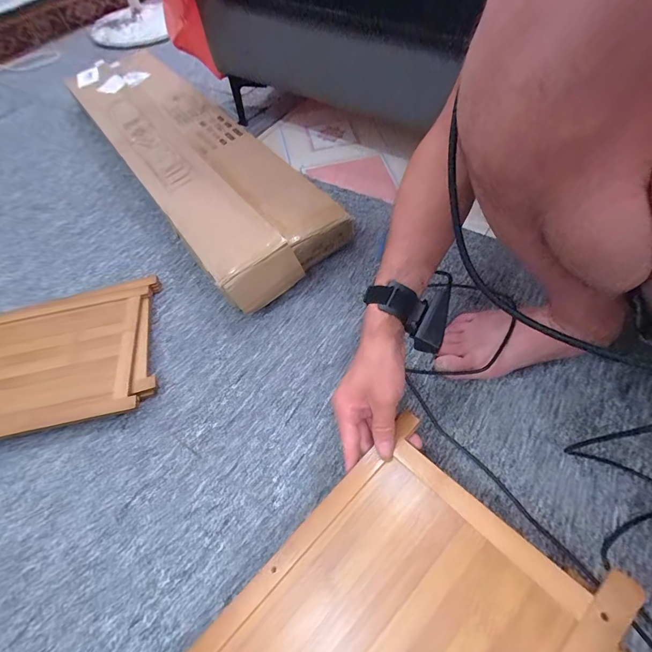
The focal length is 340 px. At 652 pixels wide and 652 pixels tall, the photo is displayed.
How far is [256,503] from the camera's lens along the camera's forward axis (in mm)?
423

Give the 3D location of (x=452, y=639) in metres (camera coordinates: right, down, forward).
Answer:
(0.101, 0.250, 0.271)

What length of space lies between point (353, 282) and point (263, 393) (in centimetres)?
24.5

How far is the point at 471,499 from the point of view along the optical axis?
32.6cm

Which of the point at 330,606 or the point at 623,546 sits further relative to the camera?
the point at 623,546

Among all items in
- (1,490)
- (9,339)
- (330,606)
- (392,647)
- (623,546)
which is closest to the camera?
(392,647)

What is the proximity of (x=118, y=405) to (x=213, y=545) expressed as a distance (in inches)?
9.00

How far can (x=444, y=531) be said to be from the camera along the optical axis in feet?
1.039

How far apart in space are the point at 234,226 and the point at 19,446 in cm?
44.6

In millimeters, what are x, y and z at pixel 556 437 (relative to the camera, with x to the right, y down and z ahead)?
(298, 144, 438)

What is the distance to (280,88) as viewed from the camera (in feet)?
3.009

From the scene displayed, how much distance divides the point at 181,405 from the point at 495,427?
1.441 feet

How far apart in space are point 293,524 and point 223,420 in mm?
165

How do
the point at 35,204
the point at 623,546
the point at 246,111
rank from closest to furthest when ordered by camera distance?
1. the point at 623,546
2. the point at 35,204
3. the point at 246,111

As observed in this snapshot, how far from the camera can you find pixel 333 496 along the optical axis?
1.205 ft

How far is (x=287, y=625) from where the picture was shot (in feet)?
1.023

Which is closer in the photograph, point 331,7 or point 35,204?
point 331,7

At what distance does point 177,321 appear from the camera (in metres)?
0.576

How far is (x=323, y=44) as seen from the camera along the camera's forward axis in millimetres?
850

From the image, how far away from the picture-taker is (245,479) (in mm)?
438

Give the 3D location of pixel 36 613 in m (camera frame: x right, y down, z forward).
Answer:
(-0.322, 0.320, 0.377)

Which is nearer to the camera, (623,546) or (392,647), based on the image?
(392,647)

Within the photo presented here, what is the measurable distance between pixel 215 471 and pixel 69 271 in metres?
0.503
